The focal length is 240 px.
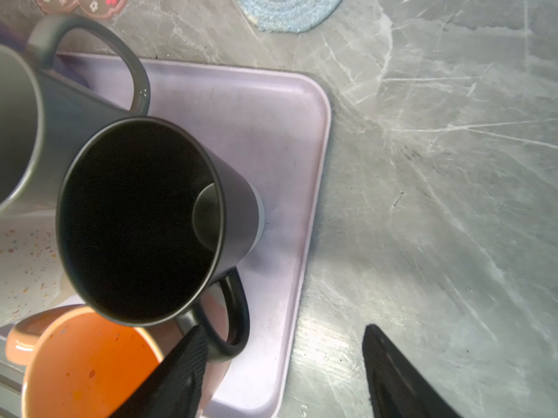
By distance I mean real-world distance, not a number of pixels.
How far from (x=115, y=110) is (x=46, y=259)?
0.123 metres

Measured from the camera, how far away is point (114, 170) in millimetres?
132

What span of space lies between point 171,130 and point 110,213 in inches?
2.67

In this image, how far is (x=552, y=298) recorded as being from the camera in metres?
0.161

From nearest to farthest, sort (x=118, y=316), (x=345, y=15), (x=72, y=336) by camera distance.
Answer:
1. (x=118, y=316)
2. (x=72, y=336)
3. (x=345, y=15)

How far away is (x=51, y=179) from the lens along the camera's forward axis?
4.58 inches

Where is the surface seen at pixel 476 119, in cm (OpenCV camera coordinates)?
(14.9, -6.3, 17.3)

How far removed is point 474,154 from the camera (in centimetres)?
17.3

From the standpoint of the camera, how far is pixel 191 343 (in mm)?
84

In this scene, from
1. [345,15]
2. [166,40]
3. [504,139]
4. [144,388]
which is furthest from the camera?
[166,40]

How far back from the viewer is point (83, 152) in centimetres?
11.5

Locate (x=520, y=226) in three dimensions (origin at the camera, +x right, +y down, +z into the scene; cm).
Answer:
(17.3, 1.2, 16.6)

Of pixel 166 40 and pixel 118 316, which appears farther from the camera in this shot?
pixel 166 40

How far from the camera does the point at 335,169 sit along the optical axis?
7.61 inches

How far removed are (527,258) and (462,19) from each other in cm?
17.5

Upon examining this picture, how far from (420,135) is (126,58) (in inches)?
8.86

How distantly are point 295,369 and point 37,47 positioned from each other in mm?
255

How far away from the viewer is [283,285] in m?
0.196

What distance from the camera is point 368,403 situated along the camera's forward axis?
184 mm

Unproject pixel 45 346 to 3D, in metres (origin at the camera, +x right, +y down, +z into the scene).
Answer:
(-0.129, 0.071, 0.136)

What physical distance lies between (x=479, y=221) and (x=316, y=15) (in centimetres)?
20.0

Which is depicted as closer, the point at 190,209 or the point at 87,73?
the point at 190,209

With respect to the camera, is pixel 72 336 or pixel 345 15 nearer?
pixel 72 336
